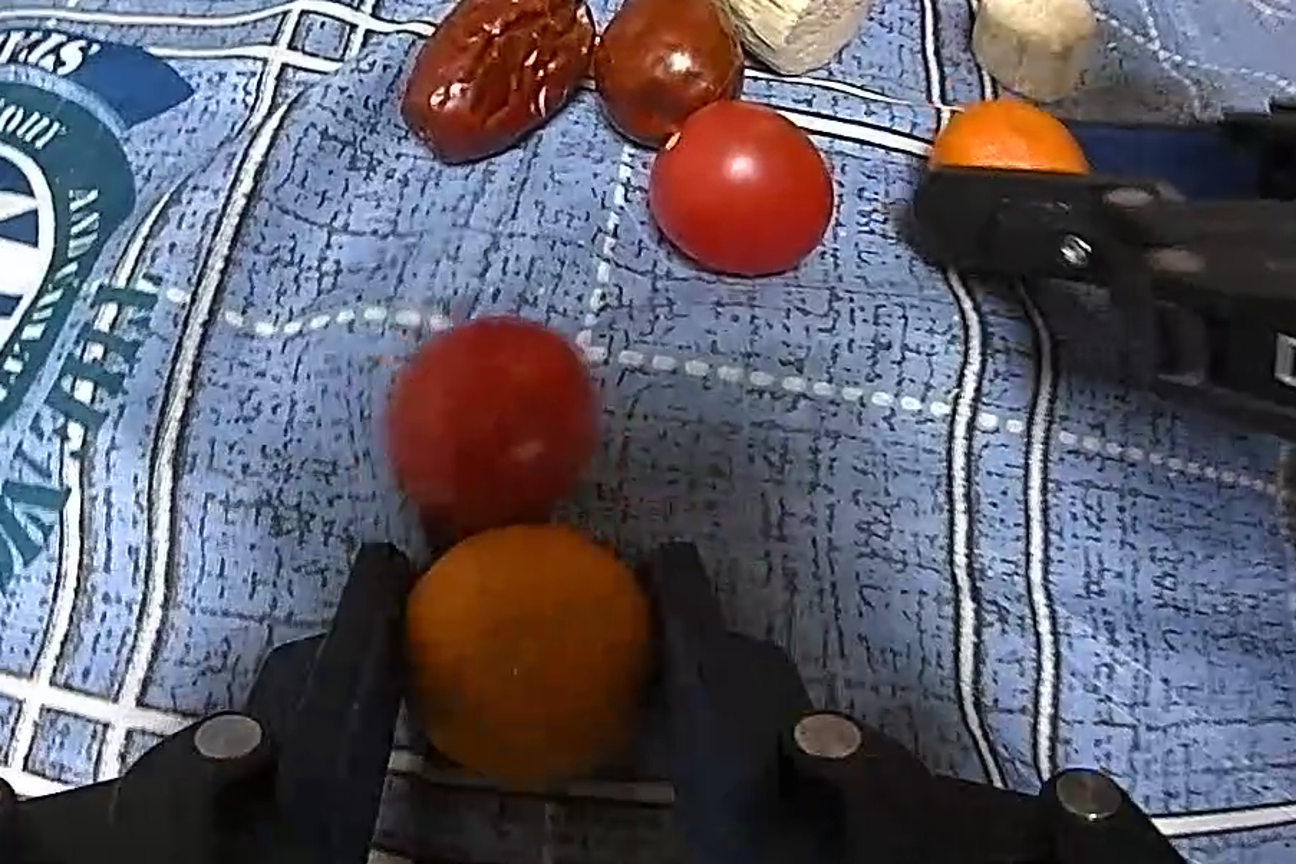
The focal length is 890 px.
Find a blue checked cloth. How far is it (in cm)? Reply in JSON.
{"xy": [149, 238], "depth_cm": 14.6}
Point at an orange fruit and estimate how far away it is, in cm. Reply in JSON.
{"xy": [524, 620], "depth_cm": 10.2}
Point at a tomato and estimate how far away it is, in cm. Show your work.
Position in the image: (739, 187)
Endpoints: (677, 133), (809, 252)
Span in the image = √((809 − 677)² + (252 − 133)²) = 178 px
True span ≈ 3.1 cm
Distance = focal length × true span / span in the image = 890 × 3.1 / 178 = 15.5 cm
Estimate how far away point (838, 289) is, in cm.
15.6
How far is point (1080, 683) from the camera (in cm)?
11.8
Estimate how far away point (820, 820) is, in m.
0.069
